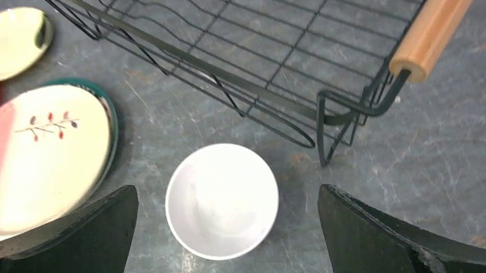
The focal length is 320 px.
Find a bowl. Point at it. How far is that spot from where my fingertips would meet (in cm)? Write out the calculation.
Where the fingertips would meet: at (227, 190), depth ~ 15.0 cm
Bowl: at (222, 197), depth ~ 34.8 cm
Ahead = object depth - fingertip depth = 34.8 - 15.0 = 19.8 cm
Right of the fingertips ~ -0.8 cm
Down from the fingertips ~ 3.1 cm
Straight-line distance = sqrt(ahead**2 + right**2 + down**2) = sqrt(19.8**2 + (-0.8)**2 + 3.1**2) = 20.1 cm
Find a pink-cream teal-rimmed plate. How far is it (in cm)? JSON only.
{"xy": [29, 167], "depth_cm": 39.2}
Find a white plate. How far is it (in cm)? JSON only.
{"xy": [6, 43], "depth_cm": 51.4}
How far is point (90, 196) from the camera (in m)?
0.395
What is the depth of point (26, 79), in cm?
49.3
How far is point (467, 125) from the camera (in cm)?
31.8
